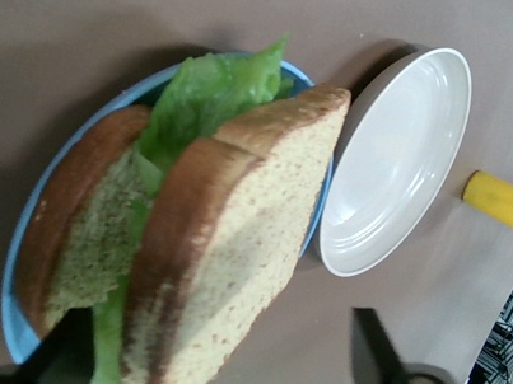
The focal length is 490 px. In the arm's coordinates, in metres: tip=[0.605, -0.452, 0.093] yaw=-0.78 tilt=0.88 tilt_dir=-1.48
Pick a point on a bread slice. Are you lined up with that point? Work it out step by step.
Bread slice: pixel (223, 235)
Spot straight below the gripper: (212, 311)
Error right in the image ≈ 0.006 m
Error up in the image ≈ 0.032 m
Image right, in the arm's axes = (cos(yaw), sin(yaw)) = (cos(-0.78), sin(-0.78)) = (0.711, -0.703)
Image up, in the arm's axes = (-sin(yaw), cos(yaw)) = (0.703, 0.711)
Move = error right × image right + error up × image up = 0.006 × (0.711, -0.703) + 0.032 × (0.703, 0.711) = (0.027, 0.019) m
Goal = tip + move = (0.605, -0.452) + (0.027, 0.019) = (0.632, -0.433) m
Distance to move = √(0.027² + 0.019²) = 0.033 m
Lined up (within 0.02 m)? 0.033 ≥ 0.02, so no
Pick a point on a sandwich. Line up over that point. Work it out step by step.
Sandwich: pixel (169, 223)
Spot straight below the gripper: (212, 311)
Error right in the image ≈ -0.007 m
Error up in the image ≈ 0.041 m
Image right, in the arm's axes = (cos(yaw), sin(yaw)) = (cos(-0.78), sin(-0.78)) = (0.711, -0.703)
Image up, in the arm's axes = (-sin(yaw), cos(yaw)) = (0.703, 0.711)
Move = error right × image right + error up × image up = -0.007 × (0.711, -0.703) + 0.041 × (0.703, 0.711) = (0.024, 0.034) m
Goal = tip + move = (0.605, -0.452) + (0.024, 0.034) = (0.629, -0.418) m
Distance to move = √(0.024² + 0.034²) = 0.042 m
Lined up before moving (within 0.02 m)? 0.042 ≥ 0.02, so no
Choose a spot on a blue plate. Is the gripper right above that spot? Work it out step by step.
Blue plate: pixel (19, 337)
Spot straight below the gripper: (212, 311)
Error right in the image ≈ -0.050 m
Error up in the image ≈ -0.050 m
Image right, in the arm's axes = (cos(yaw), sin(yaw)) = (cos(-0.78), sin(-0.78)) = (0.711, -0.703)
Image up, in the arm's axes = (-sin(yaw), cos(yaw)) = (0.703, 0.711)
Move = error right × image right + error up × image up = -0.050 × (0.711, -0.703) + (-0.050) × (0.703, 0.711) = (-0.071, 0.000) m
Goal = tip + move = (0.605, -0.452) + (-0.071, 0.000) = (0.534, -0.452) m
Distance to move = √((-0.071)² + 0.000²) = 0.071 m
Lined up (within 0.02 m)? 0.071 ≥ 0.02, so no
